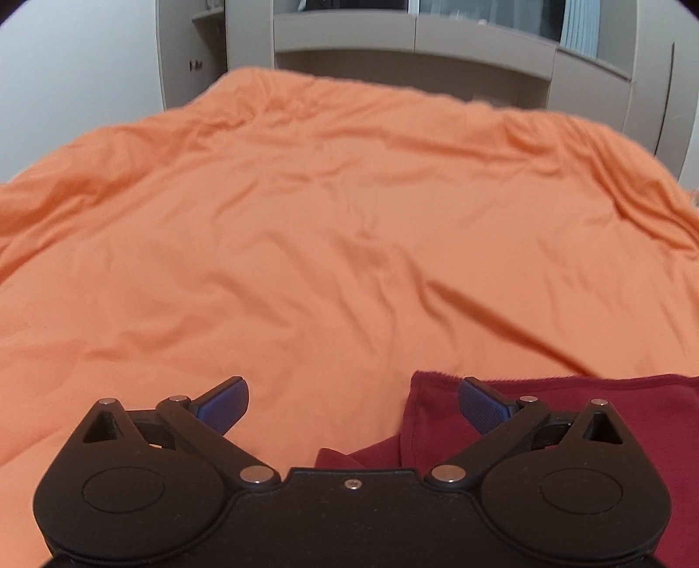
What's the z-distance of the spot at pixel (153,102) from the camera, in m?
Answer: 1.191 meters.
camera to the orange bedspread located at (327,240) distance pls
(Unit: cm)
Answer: 35.1 centimeters.
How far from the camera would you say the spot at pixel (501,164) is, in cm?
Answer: 56.6 centimeters.
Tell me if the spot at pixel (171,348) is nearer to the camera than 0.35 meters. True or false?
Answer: True.
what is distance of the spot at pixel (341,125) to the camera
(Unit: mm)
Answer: 696 millimeters.
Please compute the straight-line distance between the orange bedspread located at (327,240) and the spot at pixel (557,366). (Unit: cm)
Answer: 26.3 centimeters.
